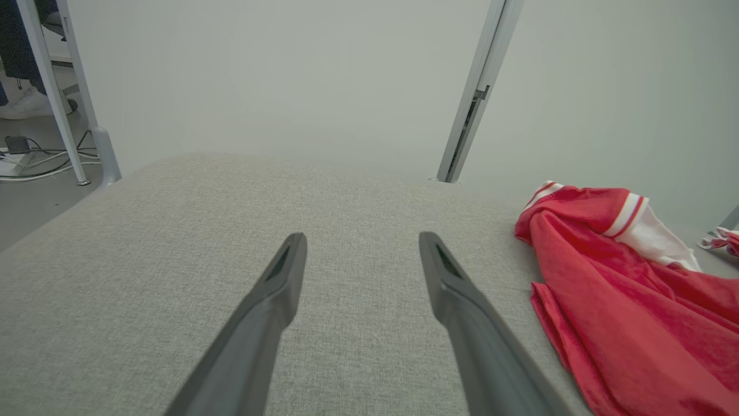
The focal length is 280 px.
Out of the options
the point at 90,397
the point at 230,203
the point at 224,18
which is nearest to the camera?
the point at 90,397

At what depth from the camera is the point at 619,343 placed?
190 mm

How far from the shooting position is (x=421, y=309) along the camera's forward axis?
228 millimetres

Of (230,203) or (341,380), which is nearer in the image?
(341,380)

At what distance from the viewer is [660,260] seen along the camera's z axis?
26.6cm

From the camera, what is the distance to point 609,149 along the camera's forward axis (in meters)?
0.784

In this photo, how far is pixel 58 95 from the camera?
0.848m

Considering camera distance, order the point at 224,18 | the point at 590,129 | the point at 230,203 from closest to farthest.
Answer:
1. the point at 230,203
2. the point at 224,18
3. the point at 590,129

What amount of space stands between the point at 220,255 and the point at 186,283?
3.7 centimetres

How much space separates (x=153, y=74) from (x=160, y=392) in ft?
2.793

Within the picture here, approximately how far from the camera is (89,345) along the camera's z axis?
0.169 meters

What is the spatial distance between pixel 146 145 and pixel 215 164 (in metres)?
0.588

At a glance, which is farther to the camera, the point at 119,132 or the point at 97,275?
the point at 119,132

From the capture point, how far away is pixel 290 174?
41.9 cm

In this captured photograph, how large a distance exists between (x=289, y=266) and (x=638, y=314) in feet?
0.901

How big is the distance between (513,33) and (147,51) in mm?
892

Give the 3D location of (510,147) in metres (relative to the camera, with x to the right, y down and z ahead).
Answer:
(0.397, -0.203, 0.793)

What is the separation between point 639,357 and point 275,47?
817 millimetres

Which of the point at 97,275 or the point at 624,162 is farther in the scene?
the point at 624,162

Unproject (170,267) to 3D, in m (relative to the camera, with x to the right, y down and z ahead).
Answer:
(-0.164, 0.039, 0.229)

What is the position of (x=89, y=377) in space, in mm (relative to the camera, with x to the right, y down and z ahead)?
(-164, 93, 155)

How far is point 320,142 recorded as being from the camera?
795 millimetres

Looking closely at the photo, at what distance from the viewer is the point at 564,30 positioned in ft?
2.096
